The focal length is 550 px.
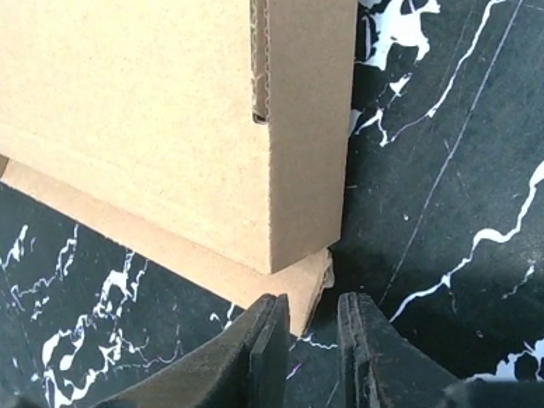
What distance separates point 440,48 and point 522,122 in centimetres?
3.0

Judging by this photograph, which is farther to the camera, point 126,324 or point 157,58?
point 126,324

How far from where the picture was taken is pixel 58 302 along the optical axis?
301 millimetres

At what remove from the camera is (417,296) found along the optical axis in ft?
0.482

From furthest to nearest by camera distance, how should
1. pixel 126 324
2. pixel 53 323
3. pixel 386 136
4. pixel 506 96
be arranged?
1. pixel 53 323
2. pixel 126 324
3. pixel 386 136
4. pixel 506 96

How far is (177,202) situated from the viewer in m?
0.165

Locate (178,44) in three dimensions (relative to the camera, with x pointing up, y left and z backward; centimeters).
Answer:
(4.1, 2.3, -14.7)

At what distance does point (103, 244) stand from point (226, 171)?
13.8 cm

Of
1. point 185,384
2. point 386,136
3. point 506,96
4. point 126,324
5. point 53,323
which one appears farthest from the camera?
point 53,323

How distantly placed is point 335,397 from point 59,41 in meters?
0.141

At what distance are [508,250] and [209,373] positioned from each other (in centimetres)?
8.0

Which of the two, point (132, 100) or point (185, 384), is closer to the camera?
point (185, 384)

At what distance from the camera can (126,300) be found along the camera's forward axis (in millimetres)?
251

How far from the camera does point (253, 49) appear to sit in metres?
0.129

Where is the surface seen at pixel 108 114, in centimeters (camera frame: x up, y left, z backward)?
(2.7, 4.9, -17.7)

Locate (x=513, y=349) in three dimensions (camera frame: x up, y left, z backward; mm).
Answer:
(-36, -59, -127)

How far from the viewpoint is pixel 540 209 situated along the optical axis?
12.3cm

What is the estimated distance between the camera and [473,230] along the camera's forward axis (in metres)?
0.135

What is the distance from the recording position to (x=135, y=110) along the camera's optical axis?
6.57 inches

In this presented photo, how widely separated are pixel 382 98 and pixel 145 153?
0.071 m

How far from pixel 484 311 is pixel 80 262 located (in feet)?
0.682

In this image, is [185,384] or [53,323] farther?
[53,323]

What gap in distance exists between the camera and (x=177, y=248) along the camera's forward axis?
0.659ft
